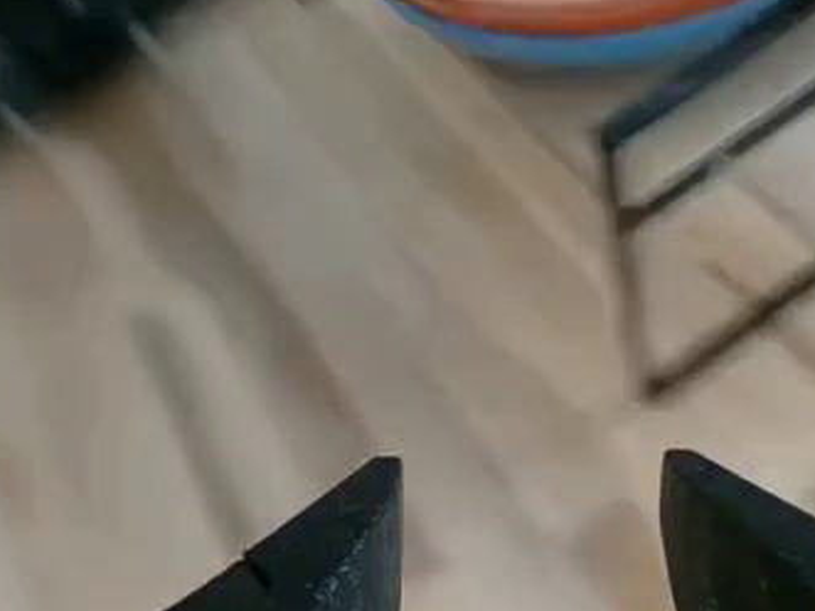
the sky blue plate at (641, 35) left or right of hand	right
the sky blue plate at (641, 35) along-axis offset from the fingertips (millimetres)	145
Image up/down needed from the tool axis for the sky blue plate at (641, 35)	up
